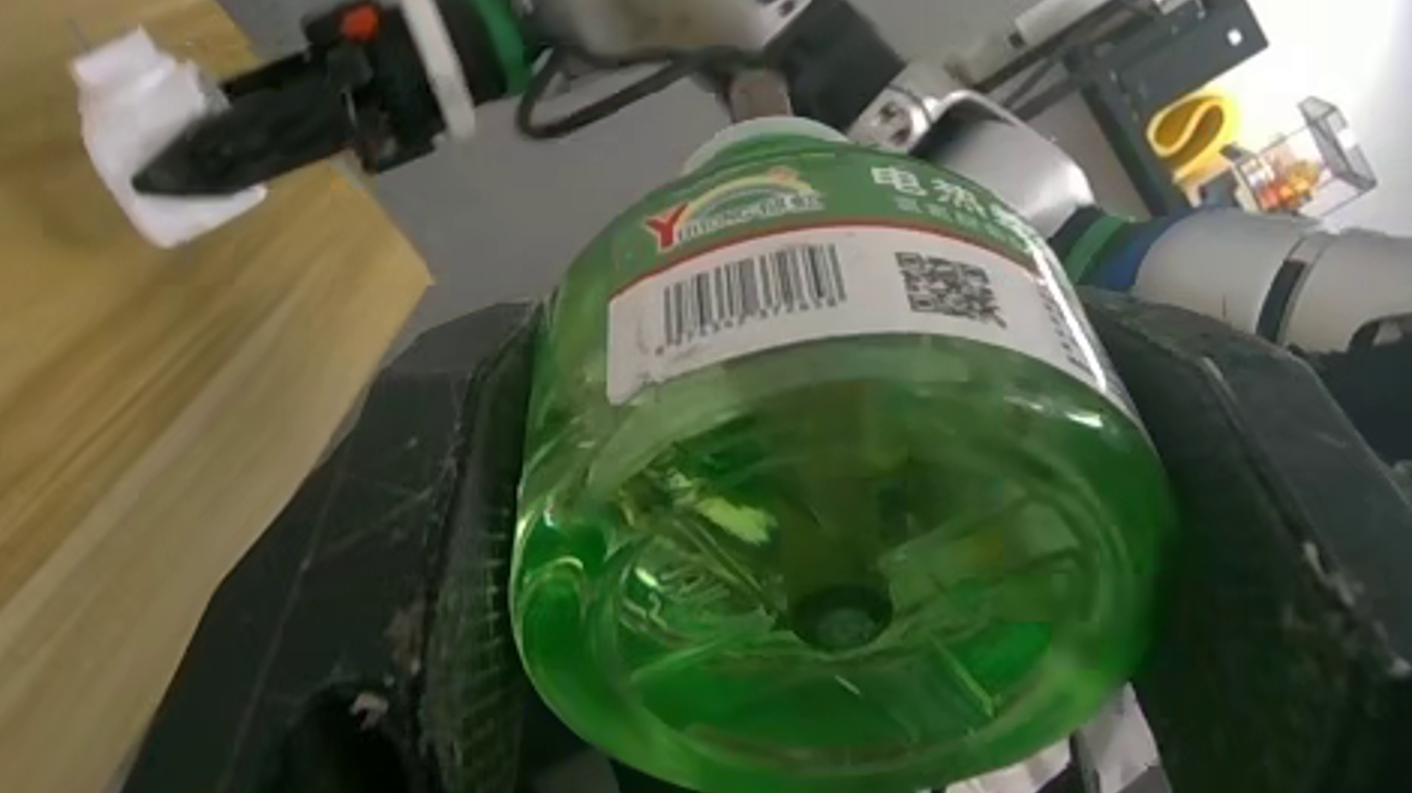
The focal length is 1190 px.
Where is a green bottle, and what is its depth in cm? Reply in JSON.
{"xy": [845, 524], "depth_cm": 7.2}
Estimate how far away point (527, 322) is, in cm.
8.4
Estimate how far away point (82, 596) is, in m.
0.344
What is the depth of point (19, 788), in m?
0.298
